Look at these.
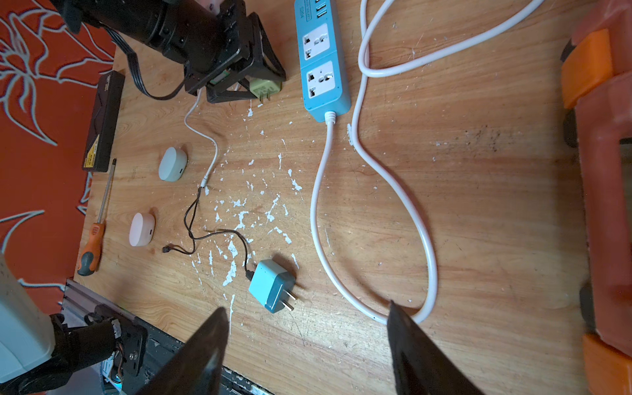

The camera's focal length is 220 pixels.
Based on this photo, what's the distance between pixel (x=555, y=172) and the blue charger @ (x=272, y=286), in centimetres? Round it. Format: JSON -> {"value_cm": 28}
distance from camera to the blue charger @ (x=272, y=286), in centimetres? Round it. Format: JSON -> {"value_cm": 26}
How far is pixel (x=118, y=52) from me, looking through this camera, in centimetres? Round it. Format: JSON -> {"value_cm": 65}
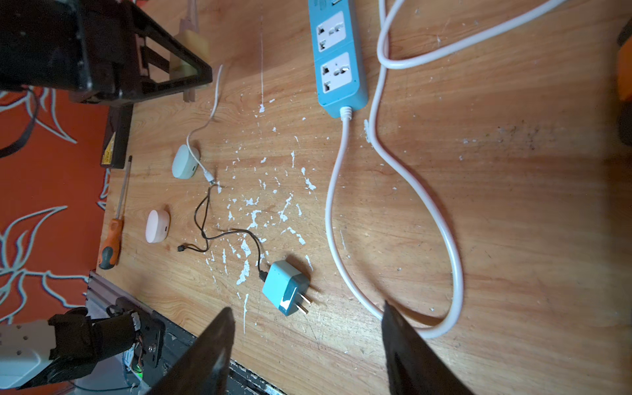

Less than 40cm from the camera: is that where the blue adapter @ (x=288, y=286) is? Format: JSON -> {"value": true}
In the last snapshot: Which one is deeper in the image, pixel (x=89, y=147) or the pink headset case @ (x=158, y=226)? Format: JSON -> {"value": "pixel (x=89, y=147)"}
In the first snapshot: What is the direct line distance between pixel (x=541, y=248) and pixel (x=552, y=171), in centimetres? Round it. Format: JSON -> {"value_cm": 6}
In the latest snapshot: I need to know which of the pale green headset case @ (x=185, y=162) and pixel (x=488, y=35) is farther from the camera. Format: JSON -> {"value": "pale green headset case @ (x=185, y=162)"}
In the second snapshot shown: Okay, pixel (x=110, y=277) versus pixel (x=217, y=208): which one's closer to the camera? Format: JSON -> {"value": "pixel (x=217, y=208)"}
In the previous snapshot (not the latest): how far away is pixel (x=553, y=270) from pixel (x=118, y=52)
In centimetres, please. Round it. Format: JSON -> {"value_cm": 100}
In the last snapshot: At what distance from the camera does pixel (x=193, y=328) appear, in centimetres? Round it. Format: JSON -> {"value_cm": 37}
